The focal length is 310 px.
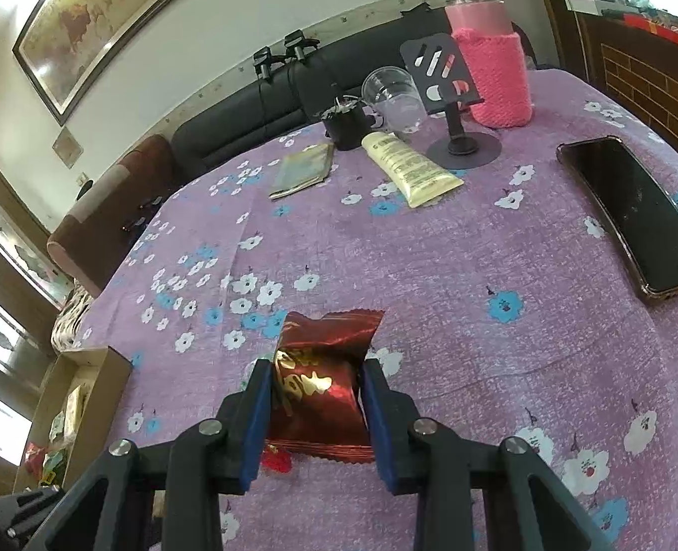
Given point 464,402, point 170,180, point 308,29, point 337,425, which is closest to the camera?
point 337,425

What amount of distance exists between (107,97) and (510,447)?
2332 mm

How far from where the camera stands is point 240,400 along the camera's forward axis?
8.8cm

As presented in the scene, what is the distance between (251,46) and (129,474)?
1705 millimetres

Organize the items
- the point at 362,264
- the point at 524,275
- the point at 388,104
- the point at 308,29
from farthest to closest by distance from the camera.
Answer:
1. the point at 308,29
2. the point at 388,104
3. the point at 362,264
4. the point at 524,275

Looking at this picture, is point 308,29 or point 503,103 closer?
point 503,103

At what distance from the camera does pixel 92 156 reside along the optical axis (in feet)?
5.417

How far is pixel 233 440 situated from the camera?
70 mm

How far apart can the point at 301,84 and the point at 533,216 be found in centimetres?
126.7

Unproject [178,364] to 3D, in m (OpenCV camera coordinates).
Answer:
(-0.145, 0.080, 0.244)

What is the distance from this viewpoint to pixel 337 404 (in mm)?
103

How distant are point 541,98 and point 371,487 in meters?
0.438

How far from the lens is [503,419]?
0.120 m

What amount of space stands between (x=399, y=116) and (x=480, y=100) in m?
0.137

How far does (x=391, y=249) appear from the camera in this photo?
0.229 meters

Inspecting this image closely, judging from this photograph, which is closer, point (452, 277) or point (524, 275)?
point (524, 275)

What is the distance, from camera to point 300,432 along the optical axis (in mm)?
103

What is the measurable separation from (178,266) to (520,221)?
0.395 m

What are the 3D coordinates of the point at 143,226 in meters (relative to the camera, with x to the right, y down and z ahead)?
(-0.914, -0.241, 1.227)

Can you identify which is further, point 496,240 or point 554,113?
point 554,113

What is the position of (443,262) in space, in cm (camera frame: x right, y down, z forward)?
(7.1, -0.9, 20.0)

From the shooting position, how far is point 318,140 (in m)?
0.450

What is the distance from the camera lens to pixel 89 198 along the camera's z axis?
1.084 meters
